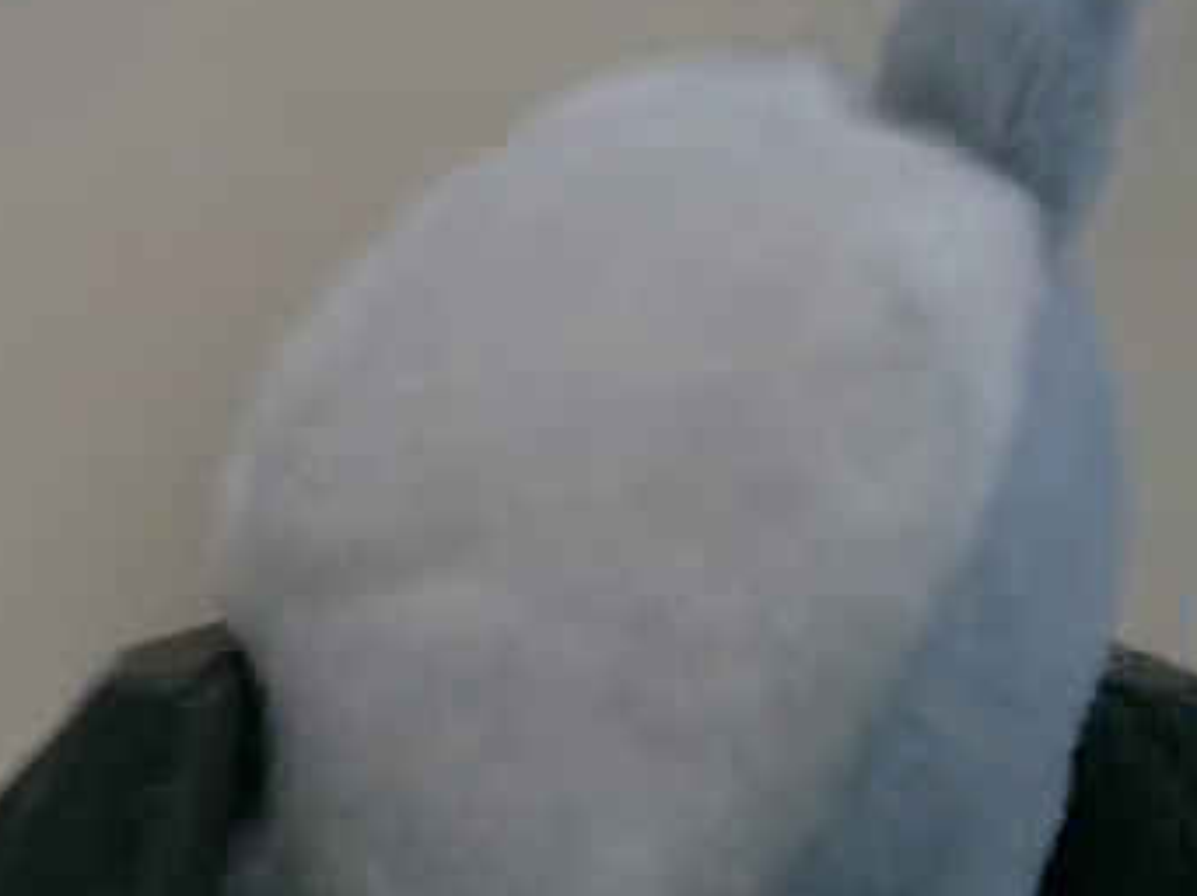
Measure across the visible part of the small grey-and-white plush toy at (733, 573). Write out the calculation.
Real size ≈ 5.6 cm
Edges: (220, 547), (1115, 593)
Size in the image = √((1115 − 220)² + (593 − 547)²) = 896 px
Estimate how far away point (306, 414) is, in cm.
9.3
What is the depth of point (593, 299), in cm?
8.6
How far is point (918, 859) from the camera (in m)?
0.070
